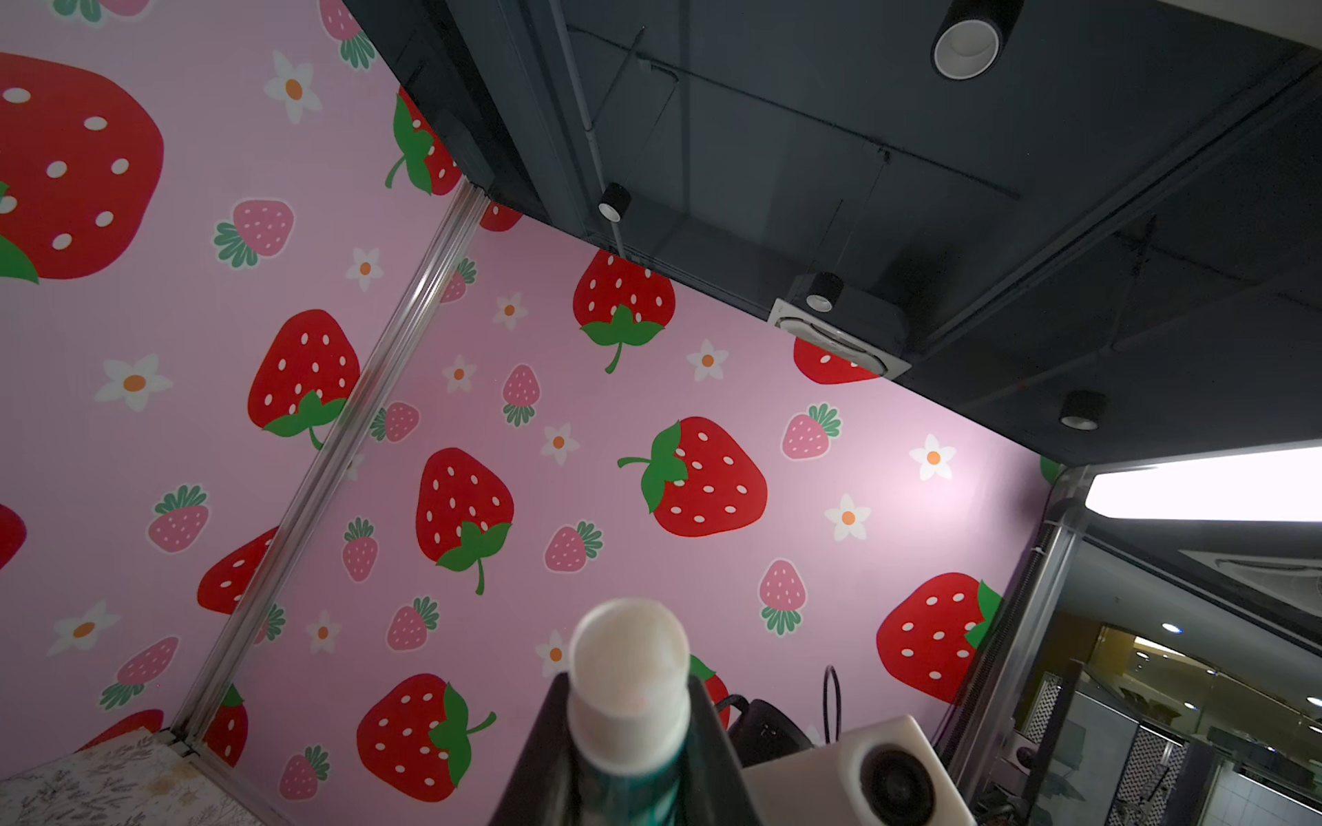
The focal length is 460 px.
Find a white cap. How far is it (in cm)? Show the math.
Pixel: (631, 643)
Endpoints: (571, 687), (686, 687)
Size in pixels = 686 - 571 = 115 px
Actual size ~ 1.7 cm
Distance from the camera = focal length * actual size / size in pixels = 460 * 1.7 / 115 = 6.8 cm
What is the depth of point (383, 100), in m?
0.63
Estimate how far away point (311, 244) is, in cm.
61.8
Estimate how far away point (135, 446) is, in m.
0.53
